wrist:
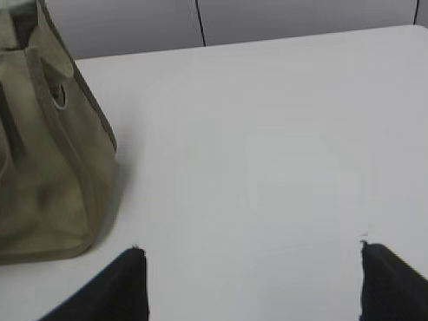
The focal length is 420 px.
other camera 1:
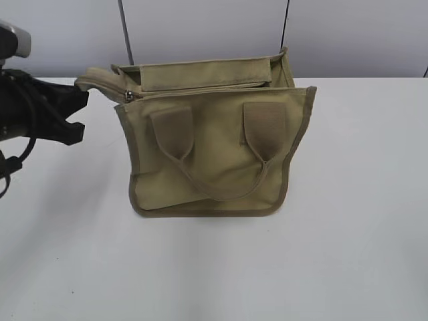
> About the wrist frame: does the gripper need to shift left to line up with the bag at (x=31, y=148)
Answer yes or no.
yes
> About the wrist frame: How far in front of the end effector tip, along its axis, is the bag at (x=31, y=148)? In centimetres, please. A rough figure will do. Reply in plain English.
Around 25 cm forward.
